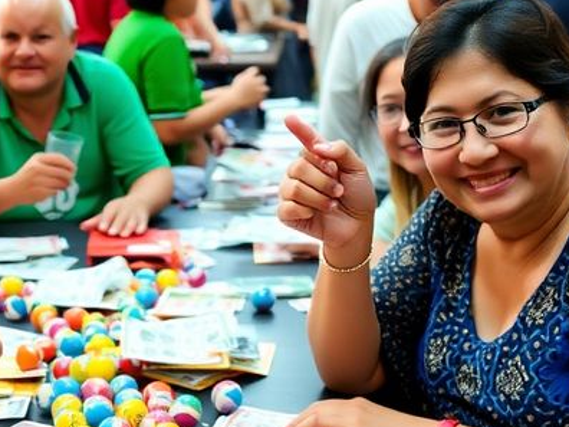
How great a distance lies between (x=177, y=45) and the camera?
4664 mm

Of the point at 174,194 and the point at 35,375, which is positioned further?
the point at 174,194

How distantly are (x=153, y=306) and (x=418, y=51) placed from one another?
3.23 ft

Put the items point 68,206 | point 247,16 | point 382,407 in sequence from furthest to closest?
point 247,16 > point 68,206 > point 382,407

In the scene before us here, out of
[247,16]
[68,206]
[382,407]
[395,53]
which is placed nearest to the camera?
[382,407]

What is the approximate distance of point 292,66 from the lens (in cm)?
865

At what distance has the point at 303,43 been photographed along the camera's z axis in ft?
30.0

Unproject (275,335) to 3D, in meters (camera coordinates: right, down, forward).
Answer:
(-0.02, 0.27, 2.66)

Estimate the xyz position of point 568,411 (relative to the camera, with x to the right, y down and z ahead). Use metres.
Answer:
(0.45, 0.32, 2.00)

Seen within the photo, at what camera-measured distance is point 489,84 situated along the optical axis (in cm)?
209

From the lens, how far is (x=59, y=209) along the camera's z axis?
149 inches

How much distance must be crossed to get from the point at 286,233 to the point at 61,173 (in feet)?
2.20

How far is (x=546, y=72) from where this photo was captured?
2.10 metres

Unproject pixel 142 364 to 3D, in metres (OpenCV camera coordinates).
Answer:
(-0.28, 0.30, 2.34)

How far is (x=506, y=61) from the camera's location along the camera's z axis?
6.85ft

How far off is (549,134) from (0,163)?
6.95 ft

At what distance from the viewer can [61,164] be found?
340 centimetres

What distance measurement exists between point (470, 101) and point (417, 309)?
0.46 meters

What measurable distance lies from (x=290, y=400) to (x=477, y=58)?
0.71m

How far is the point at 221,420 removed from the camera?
2125 mm

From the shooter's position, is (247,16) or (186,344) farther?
(247,16)

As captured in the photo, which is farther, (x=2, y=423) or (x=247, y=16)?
(x=247, y=16)

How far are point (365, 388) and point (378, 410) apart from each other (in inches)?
10.5
